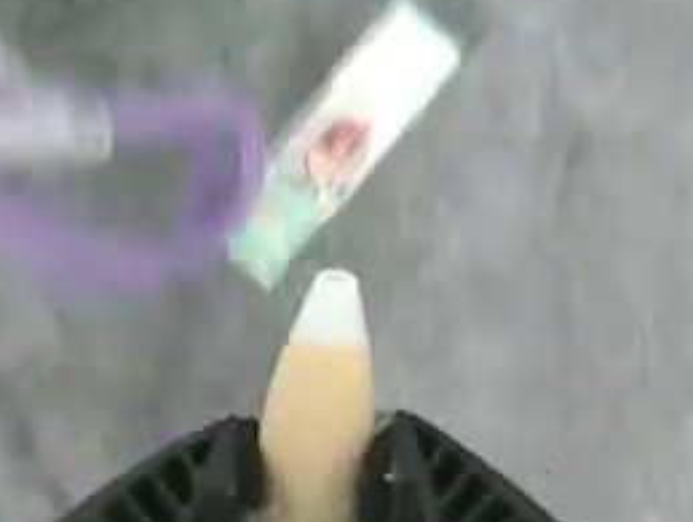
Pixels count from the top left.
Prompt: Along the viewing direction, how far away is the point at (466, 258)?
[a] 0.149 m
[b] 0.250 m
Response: [b]

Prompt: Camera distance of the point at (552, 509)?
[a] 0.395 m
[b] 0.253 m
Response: [b]

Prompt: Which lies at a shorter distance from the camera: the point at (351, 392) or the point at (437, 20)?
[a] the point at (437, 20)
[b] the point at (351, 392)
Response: [b]

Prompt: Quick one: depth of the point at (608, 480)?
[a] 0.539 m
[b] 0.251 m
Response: [b]

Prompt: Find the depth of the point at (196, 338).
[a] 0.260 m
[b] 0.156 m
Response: [a]

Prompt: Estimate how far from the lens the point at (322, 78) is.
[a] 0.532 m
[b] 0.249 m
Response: [b]

